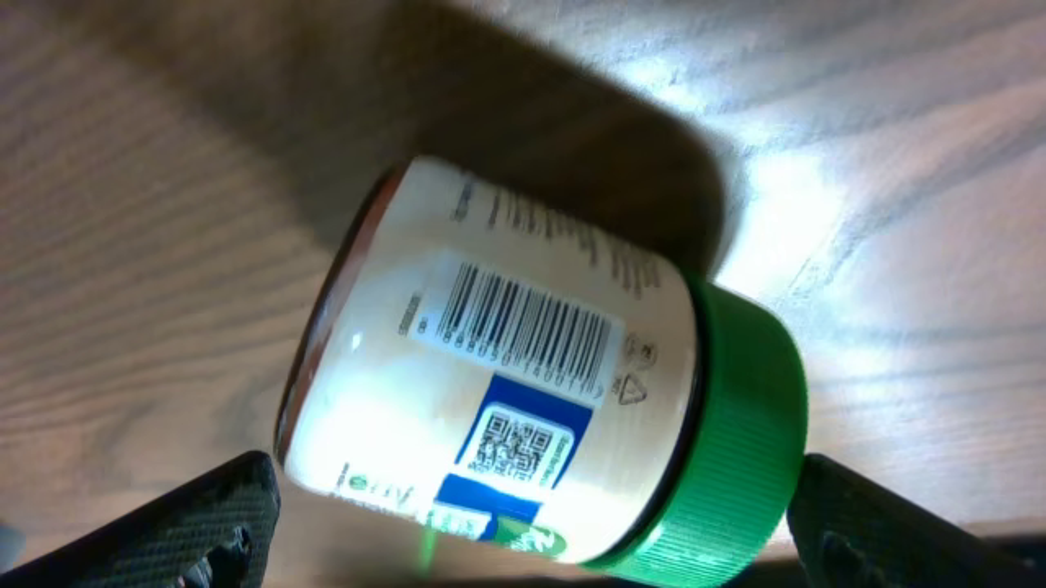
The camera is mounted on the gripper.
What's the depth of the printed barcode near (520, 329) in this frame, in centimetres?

Maybe 8.2 cm.

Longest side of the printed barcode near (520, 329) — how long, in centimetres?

I'd put the printed barcode near (520, 329) at 2.9 cm.

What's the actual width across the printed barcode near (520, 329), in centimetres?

1.4 cm

